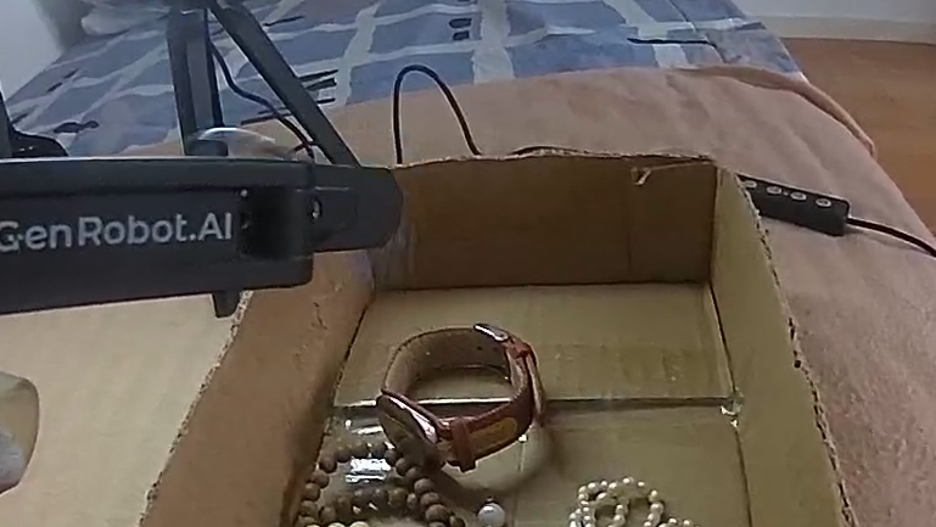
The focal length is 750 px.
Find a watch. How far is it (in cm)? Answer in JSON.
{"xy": [452, 438], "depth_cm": 24.2}
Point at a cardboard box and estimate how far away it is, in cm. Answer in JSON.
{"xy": [627, 268], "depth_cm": 32.3}
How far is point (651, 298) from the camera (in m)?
0.32
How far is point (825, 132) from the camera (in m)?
0.45
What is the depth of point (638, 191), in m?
0.30
